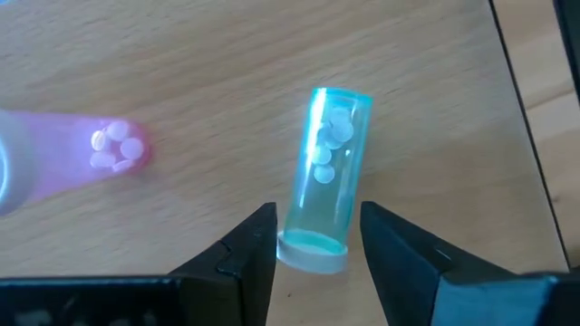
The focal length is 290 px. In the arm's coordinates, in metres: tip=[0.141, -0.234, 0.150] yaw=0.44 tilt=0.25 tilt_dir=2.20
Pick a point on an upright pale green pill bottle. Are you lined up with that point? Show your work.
Upright pale green pill bottle: at (322, 181)
Going straight down, the gripper lands at: (324, 213)
Offset right in the image ≈ -0.001 m
Offset up in the image ≈ 0.013 m
Image right, in the arm's axes = (cos(yaw), sin(yaw)) = (cos(0.44), sin(0.44)) = (0.905, 0.426)
Image up, in the arm's axes = (-sin(yaw), cos(yaw)) = (-0.426, 0.905)
Move = offset right × image right + offset up × image up = -0.001 × (0.905, 0.426) + 0.013 × (-0.426, 0.905) = (-0.006, 0.011) m
Goal = tip + move = (0.141, -0.234) + (-0.006, 0.011) = (0.135, -0.223) m
Distance to move = √((-0.006)² + 0.011²) = 0.013 m
Lined up (within 0.02 m)? 0.013 < 0.02, so yes
